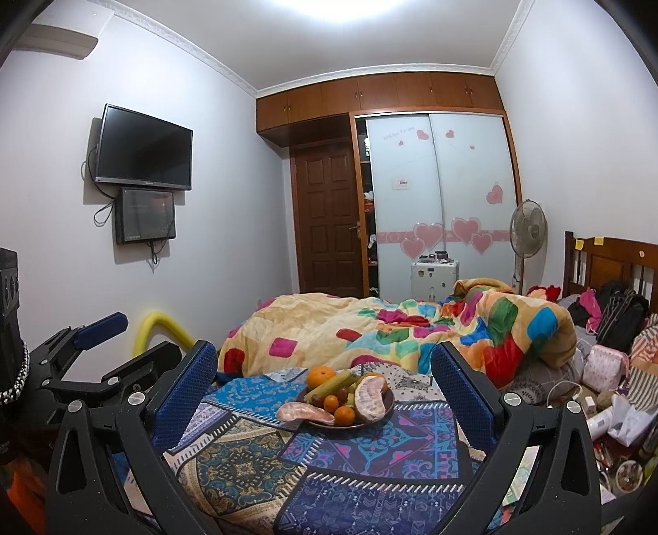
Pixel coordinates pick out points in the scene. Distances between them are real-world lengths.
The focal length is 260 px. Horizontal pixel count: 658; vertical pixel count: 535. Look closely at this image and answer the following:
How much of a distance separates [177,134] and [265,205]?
4.607 ft

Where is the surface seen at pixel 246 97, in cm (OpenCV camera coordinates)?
(-85.3, -180.1, 217.0)

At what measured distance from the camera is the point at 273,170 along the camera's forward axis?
281.4 cm

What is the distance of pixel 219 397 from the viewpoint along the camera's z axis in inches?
19.81

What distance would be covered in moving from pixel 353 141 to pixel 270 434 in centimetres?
236.5

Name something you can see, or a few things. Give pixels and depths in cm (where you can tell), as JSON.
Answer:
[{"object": "plate", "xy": [388, 407]}, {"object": "fruits", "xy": [343, 395], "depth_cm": 43.1}]

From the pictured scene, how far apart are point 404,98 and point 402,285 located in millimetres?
1776

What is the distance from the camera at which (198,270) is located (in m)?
1.648

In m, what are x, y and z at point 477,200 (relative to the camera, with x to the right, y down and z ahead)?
(1.332, -0.608, 1.964)

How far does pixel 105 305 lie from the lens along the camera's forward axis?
0.905 m

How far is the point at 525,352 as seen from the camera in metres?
0.529

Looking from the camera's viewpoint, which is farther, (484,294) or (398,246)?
(398,246)

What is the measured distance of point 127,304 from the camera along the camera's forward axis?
1.049m

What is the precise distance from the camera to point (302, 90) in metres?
2.212

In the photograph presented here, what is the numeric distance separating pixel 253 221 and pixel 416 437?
2362 millimetres

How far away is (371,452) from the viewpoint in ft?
1.067

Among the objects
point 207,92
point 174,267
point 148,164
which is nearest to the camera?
point 148,164

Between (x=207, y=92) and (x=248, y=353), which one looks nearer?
(x=248, y=353)
